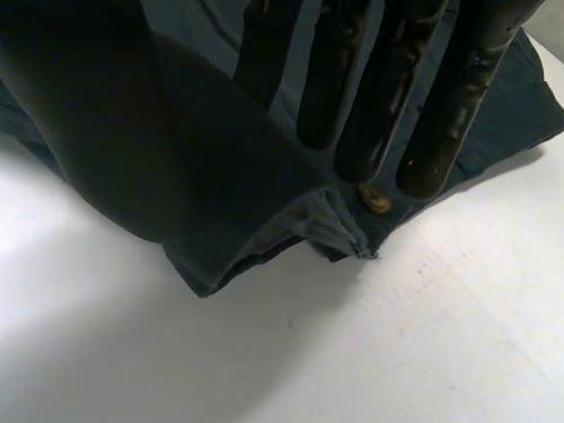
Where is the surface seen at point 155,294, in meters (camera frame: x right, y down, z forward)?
(-0.042, 0.028, 0.148)

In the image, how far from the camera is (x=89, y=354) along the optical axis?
0.427 feet

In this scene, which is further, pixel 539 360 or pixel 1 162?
pixel 539 360

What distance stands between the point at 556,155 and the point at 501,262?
0.19m

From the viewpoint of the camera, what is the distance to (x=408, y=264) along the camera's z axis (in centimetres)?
21.1

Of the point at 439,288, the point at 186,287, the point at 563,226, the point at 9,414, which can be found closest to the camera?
the point at 9,414

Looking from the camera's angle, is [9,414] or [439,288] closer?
[9,414]

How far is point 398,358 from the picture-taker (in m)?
0.17

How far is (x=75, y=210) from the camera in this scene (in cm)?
15.5

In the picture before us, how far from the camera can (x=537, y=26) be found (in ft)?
2.07

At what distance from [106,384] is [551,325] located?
0.21 m

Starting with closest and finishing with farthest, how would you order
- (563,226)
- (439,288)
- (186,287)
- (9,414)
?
(9,414), (186,287), (439,288), (563,226)

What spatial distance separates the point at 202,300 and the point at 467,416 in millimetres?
112

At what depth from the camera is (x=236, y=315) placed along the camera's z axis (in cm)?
15.6

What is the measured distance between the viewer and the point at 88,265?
0.14 m

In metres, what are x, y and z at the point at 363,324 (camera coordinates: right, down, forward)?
(0.032, 0.045, 0.178)

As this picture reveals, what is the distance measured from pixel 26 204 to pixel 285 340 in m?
0.10

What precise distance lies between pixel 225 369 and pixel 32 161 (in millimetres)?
102

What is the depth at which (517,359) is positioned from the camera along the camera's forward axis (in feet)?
0.67

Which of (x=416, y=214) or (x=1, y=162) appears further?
(x=416, y=214)

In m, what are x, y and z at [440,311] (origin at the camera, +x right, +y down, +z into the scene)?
(0.071, 0.045, 0.200)

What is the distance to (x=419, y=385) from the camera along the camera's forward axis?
172 millimetres

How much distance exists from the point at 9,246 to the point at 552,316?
0.824ft
